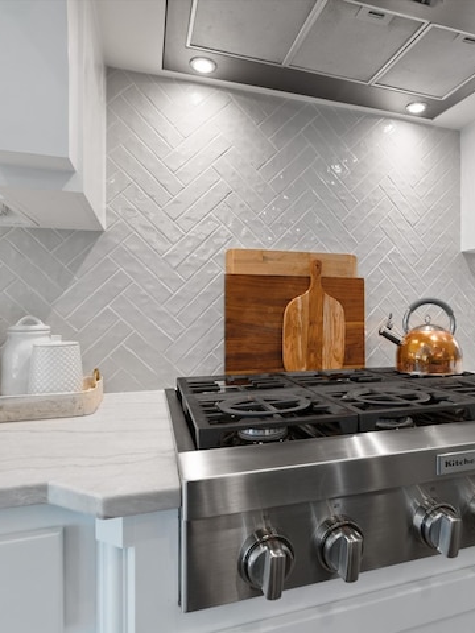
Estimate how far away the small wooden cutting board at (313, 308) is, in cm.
139.4
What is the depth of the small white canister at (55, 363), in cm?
97.0
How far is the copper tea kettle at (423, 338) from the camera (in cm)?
126.5
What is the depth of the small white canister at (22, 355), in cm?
100.4
